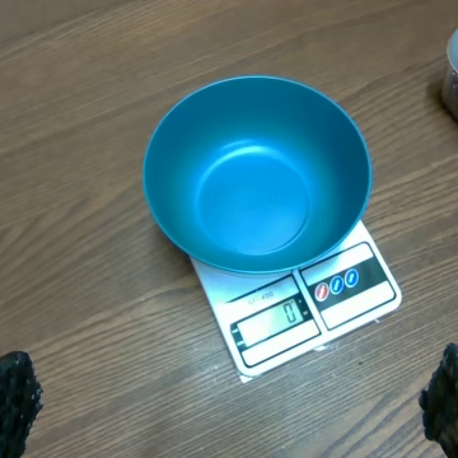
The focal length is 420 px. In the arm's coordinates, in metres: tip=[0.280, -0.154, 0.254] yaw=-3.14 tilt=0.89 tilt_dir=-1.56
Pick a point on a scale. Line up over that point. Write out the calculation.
Scale: pixel (321, 305)
Going straight down, the gripper lands at: (239, 408)
Gap right in the image ≈ 0.068 m
Gap up in the image ≈ 0.080 m
Image right, in the arm's axes = (cos(yaw), sin(yaw)) = (cos(-3.14), sin(-3.14)) = (-1.000, -0.002)
Image up, in the arm's axes = (-sin(yaw), cos(yaw)) = (0.002, -1.000)
Move = gap right × image right + gap up × image up = 0.068 × (-1.000, -0.002) + 0.080 × (0.002, -1.000) = (-0.068, -0.080) m
New position = tip + move = (0.280, -0.154) + (-0.068, -0.080) = (0.212, -0.234) m
Distance to move = √((-0.068)² + (-0.080)²) = 0.105 m
Already lined up (within 0.02 m)? 0.105 ≥ 0.02, so no
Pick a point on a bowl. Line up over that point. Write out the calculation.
Bowl: pixel (257, 172)
Going straight down, the gripper lands at: (239, 408)
Gap right in the image ≈ 0.014 m
Gap up in the image ≈ 0.194 m
Image right, in the arm's axes = (cos(yaw), sin(yaw)) = (cos(-3.14), sin(-3.14)) = (-1.000, -0.002)
Image up, in the arm's axes = (-sin(yaw), cos(yaw)) = (0.002, -1.000)
Move = gap right × image right + gap up × image up = 0.014 × (-1.000, -0.002) + 0.194 × (0.002, -1.000) = (-0.014, -0.194) m
New position = tip + move = (0.280, -0.154) + (-0.014, -0.194) = (0.266, -0.348) m
Distance to move = √((-0.014)² + (-0.194)²) = 0.195 m
Already lined up (within 0.02 m)? 0.195 ≥ 0.02, so no
